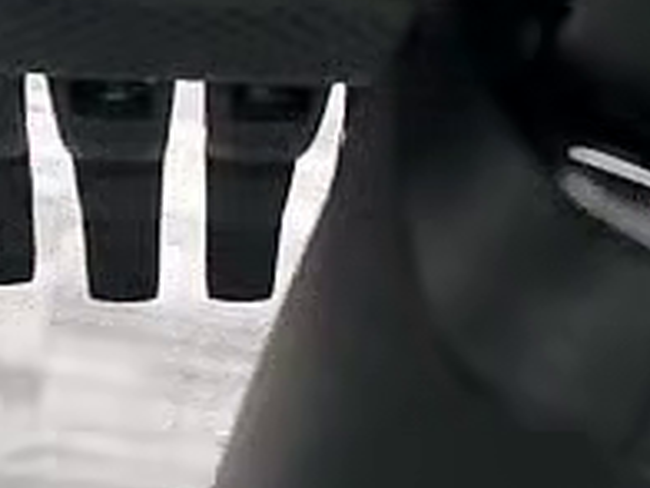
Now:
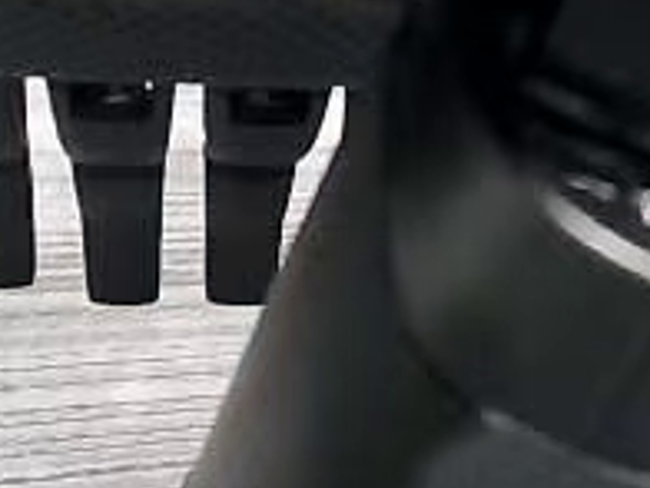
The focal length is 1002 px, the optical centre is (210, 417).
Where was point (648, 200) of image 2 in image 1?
on the gripper
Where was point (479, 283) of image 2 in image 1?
on the gripper
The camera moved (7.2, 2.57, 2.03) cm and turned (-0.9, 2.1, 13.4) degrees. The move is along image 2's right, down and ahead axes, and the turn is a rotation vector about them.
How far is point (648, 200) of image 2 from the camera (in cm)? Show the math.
Match in image 1: it moves with the camera, so can't triangulate
Depth by eye ≈ 5.5 cm
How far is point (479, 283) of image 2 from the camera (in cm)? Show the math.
Match in image 1: it moves with the camera, so can't triangulate
Depth by eye ≈ 5.7 cm
